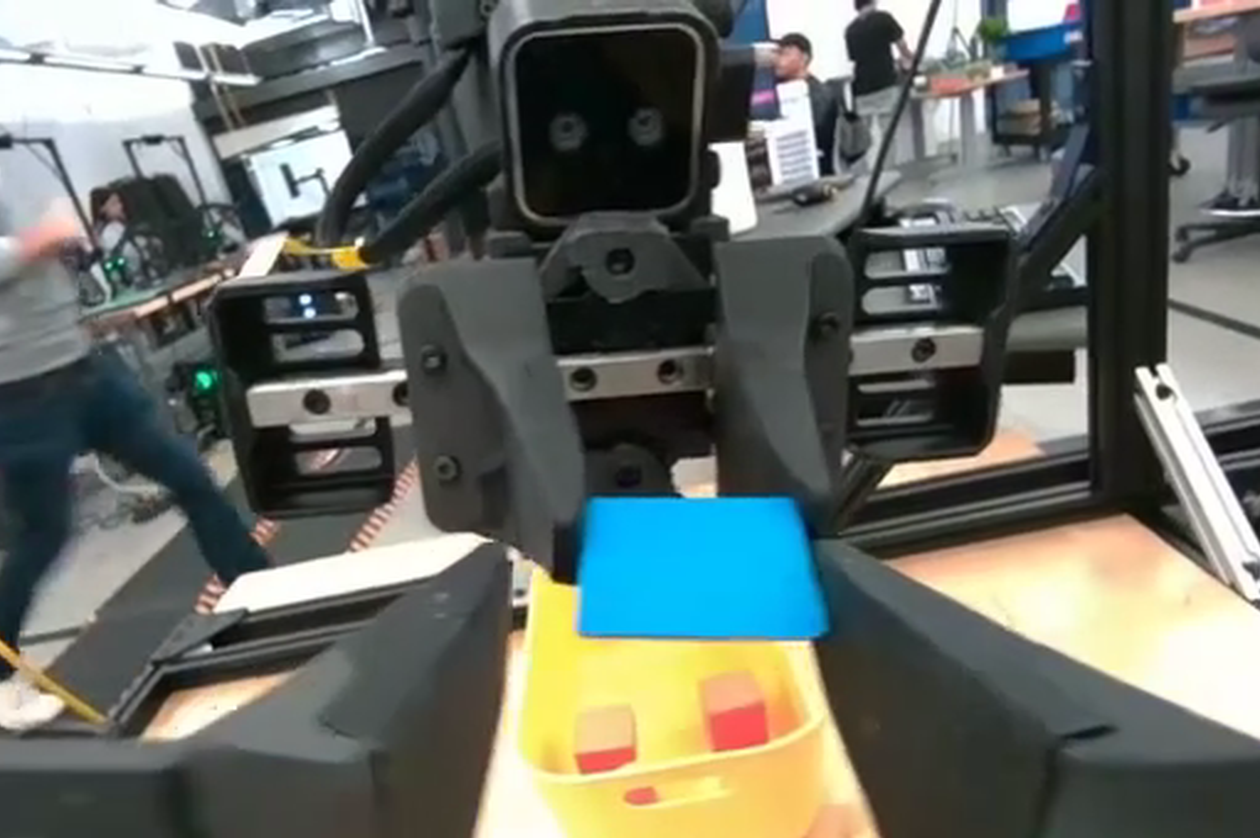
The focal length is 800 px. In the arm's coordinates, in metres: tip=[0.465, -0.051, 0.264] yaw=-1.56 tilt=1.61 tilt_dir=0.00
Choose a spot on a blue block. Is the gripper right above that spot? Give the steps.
Blue block: at (696, 570)
Going straight down, the gripper lands at: (652, 590)
Error right in the picture ≈ 0.007 m
Error up in the picture ≈ -0.007 m (measured parallel to the ground, though from here the point appears above the landing spot)
Picture right, in the arm's axes = (cos(yaw), sin(yaw)) = (cos(-1.56), sin(-1.56)) = (0.011, -1.000)
Picture up, in the arm's axes = (-sin(yaw), cos(yaw)) = (1.000, 0.011)
Move = error right * picture right + error up * picture up = 0.007 * (0.011, -1.000) + (-0.007) * (1.000, 0.011) = (-0.007, -0.007) m
New position = tip + move = (0.465, -0.051) + (-0.007, -0.007) = (0.458, -0.058) m
Distance to move = sqrt((-0.007)^2 + (-0.007)^2) = 0.010 m
Lined up (within 0.02 m)? 0.010 < 0.02, so yes
